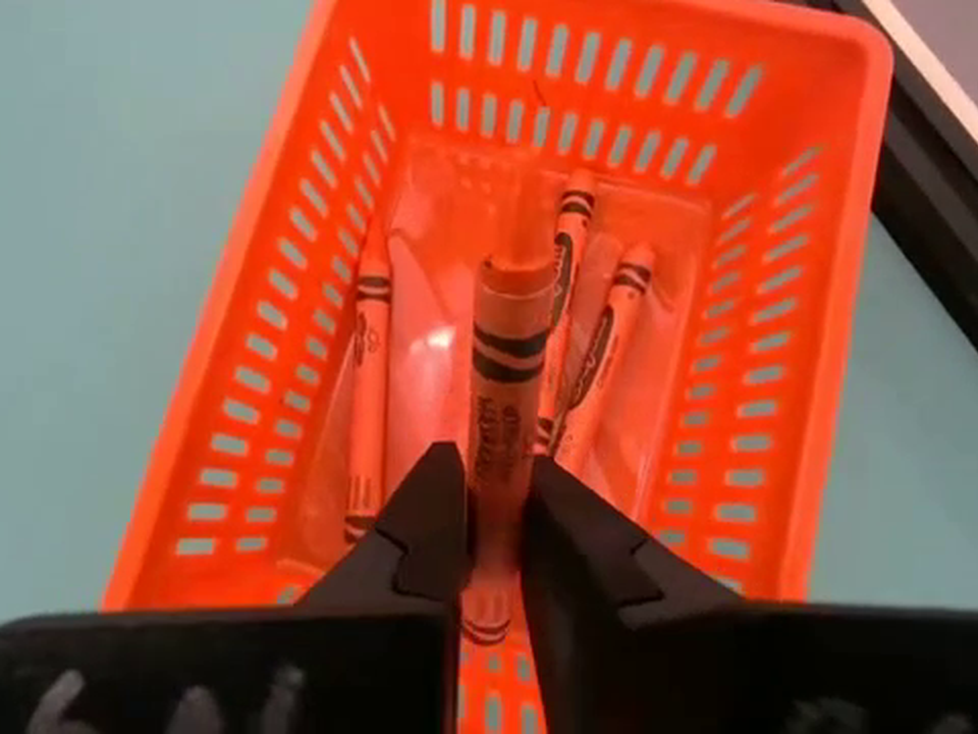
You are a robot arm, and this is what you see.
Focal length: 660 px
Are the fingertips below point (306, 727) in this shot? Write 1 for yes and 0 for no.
0

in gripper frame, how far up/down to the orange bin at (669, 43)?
up: 7.3 centimeters

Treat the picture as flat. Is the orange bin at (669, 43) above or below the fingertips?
above

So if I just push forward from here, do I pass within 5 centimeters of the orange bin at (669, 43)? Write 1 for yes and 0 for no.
0

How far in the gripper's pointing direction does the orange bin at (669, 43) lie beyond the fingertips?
6.8 centimeters

